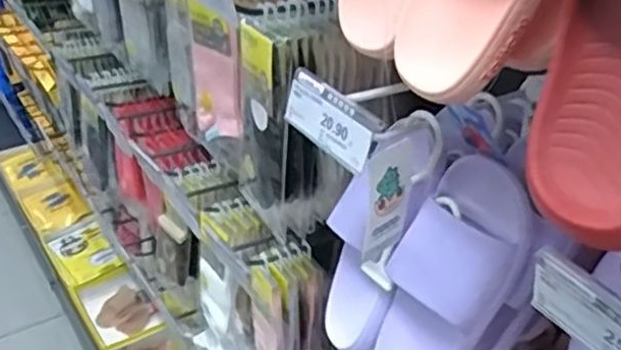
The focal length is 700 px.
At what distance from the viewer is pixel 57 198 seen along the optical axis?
2.283m

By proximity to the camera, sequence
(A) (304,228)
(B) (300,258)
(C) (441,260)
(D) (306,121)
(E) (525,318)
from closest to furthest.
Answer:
(D) (306,121) < (C) (441,260) < (E) (525,318) < (A) (304,228) < (B) (300,258)

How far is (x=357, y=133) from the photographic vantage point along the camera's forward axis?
482mm

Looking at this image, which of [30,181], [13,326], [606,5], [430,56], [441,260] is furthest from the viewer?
[30,181]

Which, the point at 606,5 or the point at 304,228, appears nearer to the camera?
the point at 606,5

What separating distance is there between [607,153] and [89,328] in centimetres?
186.1

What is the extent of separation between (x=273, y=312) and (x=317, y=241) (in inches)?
4.18

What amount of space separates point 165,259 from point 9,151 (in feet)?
5.730

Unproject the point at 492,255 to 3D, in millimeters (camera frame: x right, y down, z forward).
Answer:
(149, 66, 563)

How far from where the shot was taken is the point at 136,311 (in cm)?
189.5

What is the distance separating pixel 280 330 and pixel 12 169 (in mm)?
1964

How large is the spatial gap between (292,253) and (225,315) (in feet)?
0.642

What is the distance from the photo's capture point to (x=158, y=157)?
1.054m

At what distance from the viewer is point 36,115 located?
214.6 cm

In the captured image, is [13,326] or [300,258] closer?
[300,258]

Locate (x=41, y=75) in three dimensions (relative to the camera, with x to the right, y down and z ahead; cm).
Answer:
(-67.6, -24.8, 178.5)

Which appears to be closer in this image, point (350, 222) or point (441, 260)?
point (441, 260)

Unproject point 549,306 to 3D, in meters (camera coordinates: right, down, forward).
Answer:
(0.131, 0.072, 0.375)

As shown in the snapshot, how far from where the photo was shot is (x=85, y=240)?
2.107 m

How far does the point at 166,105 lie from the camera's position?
1180mm

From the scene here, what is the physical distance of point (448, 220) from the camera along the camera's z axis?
1.927 ft

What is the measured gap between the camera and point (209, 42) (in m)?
0.822

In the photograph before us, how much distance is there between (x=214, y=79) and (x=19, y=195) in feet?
6.153
